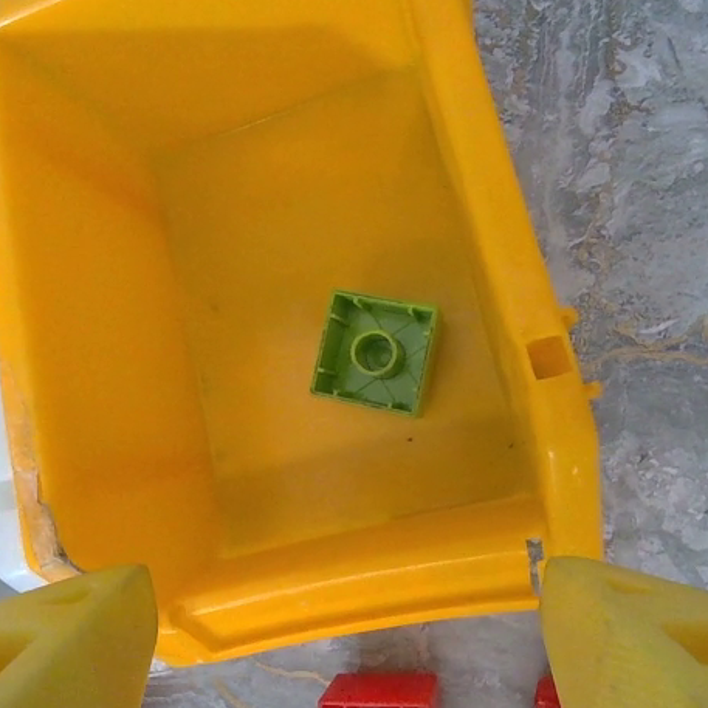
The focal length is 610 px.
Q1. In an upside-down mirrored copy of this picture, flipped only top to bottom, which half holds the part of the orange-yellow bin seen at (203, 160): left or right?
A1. Left

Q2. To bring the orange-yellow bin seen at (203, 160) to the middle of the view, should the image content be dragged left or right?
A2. Right

